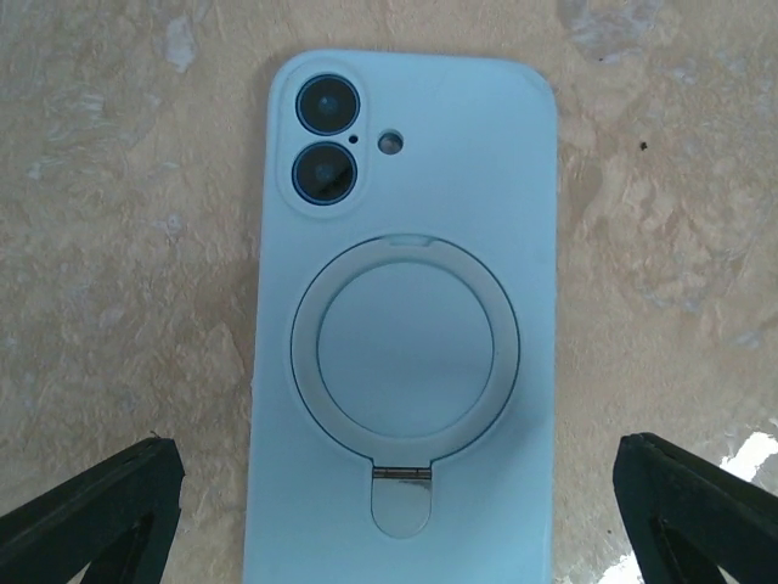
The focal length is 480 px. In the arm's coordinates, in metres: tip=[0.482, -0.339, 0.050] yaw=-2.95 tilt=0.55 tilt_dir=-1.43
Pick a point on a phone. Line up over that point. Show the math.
Phone: at (401, 462)
Going straight down, the gripper lands at: (395, 440)
Offset right in the image: about 0.002 m
Offset up in the image: about -0.005 m
Image right, in the arm's axes = (cos(yaw), sin(yaw)) = (cos(-2.95), sin(-2.95)) = (-0.982, -0.190)
Image up, in the arm's axes = (-sin(yaw), cos(yaw)) = (0.190, -0.982)
Move = offset right * image right + offset up * image up = 0.002 * (-0.982, -0.190) + (-0.005) * (0.190, -0.982) = (-0.003, 0.005) m
Target = tip + move = (0.482, -0.339) + (-0.003, 0.005) = (0.479, -0.334) m
Distance to move = sqrt((-0.003)^2 + 0.005^2) = 0.006 m
Lined up before moving (within 0.02 m)? 0.006 < 0.02, so yes
